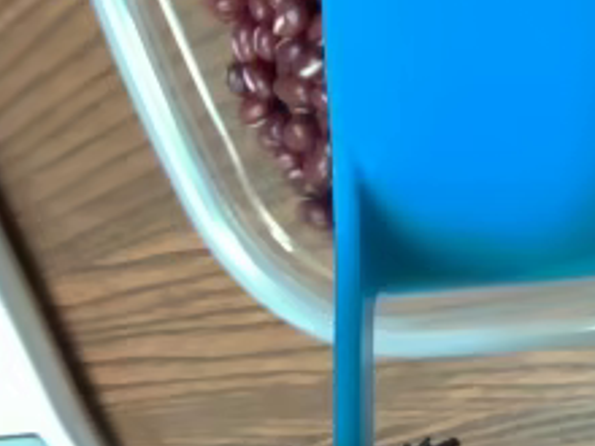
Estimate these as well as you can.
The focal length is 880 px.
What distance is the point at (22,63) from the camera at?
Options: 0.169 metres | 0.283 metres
0.283 metres
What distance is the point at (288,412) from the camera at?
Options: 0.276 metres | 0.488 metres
0.276 metres
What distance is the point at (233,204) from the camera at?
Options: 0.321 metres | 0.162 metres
0.162 metres
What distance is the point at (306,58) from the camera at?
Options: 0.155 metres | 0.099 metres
0.155 metres
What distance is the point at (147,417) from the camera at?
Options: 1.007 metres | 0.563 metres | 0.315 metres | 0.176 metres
0.315 metres
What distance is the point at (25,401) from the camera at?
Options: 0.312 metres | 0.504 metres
0.312 metres
